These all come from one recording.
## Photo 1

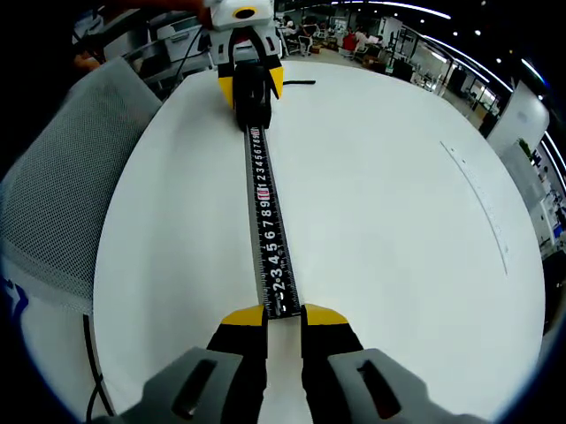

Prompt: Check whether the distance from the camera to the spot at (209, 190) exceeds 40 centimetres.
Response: no

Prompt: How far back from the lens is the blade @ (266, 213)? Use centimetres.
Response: 15.4 centimetres

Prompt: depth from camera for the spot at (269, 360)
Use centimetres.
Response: 10.5 centimetres

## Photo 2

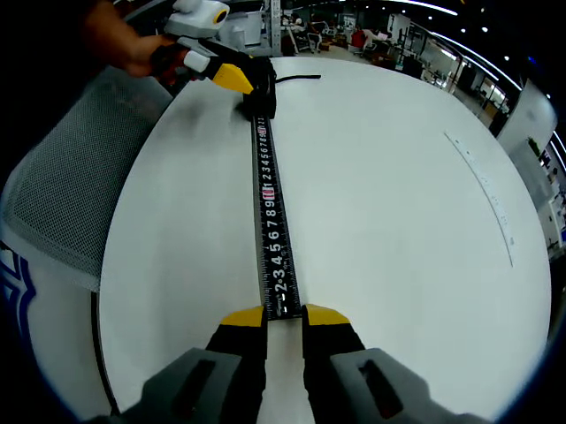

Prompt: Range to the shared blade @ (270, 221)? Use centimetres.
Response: 14.3 centimetres

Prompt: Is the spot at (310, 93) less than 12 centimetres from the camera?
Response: no

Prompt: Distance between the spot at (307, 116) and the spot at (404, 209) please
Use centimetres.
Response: 18.1 centimetres

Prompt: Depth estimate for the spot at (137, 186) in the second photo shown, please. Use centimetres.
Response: 18.5 centimetres

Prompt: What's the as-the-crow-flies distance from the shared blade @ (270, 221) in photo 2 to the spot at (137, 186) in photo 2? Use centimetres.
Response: 19.2 centimetres

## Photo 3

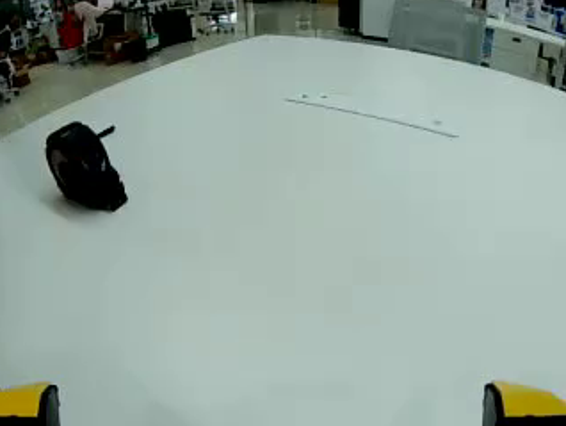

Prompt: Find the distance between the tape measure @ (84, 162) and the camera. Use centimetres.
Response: 34.2 centimetres

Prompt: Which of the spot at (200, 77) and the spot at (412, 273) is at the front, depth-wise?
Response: the spot at (412, 273)

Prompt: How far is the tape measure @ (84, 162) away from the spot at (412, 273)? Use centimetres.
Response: 32.7 centimetres

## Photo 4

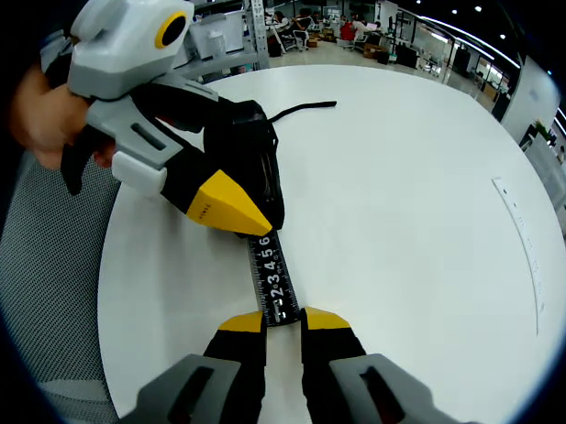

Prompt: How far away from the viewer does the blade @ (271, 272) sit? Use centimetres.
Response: 12.2 centimetres

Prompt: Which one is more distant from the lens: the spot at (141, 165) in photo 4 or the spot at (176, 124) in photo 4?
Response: the spot at (176, 124) in photo 4

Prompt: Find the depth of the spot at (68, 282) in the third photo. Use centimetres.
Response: 28.7 centimetres

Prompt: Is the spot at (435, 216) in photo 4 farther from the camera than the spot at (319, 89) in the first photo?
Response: no

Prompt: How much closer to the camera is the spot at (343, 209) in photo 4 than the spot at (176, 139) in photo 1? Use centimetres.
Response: 5.8 centimetres

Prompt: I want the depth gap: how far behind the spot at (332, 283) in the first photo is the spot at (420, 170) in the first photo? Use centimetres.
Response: 7.3 centimetres

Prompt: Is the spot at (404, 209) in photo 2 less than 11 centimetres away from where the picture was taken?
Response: no

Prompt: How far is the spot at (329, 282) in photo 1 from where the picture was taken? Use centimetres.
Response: 13.6 centimetres

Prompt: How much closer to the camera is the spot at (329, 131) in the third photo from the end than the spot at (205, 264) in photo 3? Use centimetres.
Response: 8.5 centimetres

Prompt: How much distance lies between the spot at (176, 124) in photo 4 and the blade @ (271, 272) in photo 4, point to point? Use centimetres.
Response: 14.8 centimetres

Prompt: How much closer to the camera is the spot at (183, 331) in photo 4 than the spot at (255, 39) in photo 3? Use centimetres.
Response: 104.3 centimetres

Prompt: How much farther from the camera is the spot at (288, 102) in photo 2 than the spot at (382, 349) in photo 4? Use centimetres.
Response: 16.5 centimetres

